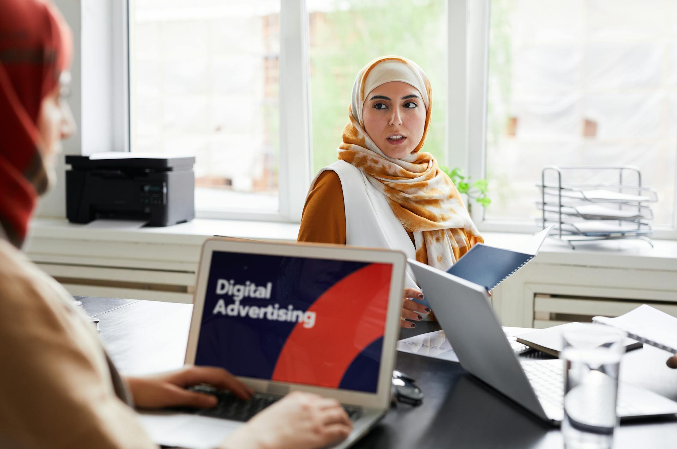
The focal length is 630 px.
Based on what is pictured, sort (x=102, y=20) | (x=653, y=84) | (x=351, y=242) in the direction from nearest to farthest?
(x=351, y=242) → (x=653, y=84) → (x=102, y=20)

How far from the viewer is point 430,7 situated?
2.88 metres

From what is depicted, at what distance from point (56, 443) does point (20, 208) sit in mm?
223

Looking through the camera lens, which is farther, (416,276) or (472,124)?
(472,124)

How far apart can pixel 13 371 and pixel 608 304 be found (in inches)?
89.8

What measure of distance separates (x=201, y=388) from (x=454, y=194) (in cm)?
135

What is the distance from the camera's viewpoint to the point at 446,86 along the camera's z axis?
2.90 meters

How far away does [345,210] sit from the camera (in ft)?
6.07

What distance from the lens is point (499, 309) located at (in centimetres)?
252

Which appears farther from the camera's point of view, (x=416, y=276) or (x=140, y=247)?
(x=140, y=247)

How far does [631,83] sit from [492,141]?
25.0 inches

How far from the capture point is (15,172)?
0.60 metres

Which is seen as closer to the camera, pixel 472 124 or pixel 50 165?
pixel 50 165

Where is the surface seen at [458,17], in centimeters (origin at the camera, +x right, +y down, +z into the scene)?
(54, -93, 283)

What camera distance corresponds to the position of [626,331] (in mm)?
1237

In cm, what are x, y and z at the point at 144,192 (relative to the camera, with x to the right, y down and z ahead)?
(-89, -14, 288)

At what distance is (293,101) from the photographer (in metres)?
3.07

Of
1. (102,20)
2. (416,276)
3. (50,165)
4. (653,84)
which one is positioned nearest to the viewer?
(50,165)

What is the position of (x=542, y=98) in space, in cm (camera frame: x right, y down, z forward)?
(92, -57, 283)

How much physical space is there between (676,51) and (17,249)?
2779 millimetres

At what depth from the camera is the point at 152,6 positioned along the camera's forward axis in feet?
10.8

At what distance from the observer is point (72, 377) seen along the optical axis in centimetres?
57

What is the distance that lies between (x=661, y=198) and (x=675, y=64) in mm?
570
